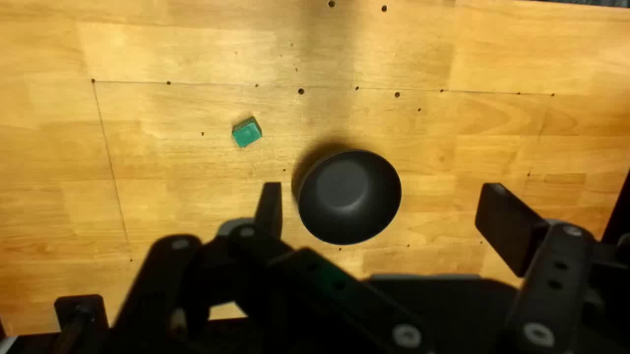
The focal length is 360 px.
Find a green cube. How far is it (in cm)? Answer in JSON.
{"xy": [246, 131], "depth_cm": 53.1}
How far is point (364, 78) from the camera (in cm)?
55.1
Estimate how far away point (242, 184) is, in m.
0.582
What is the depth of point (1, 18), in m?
0.463
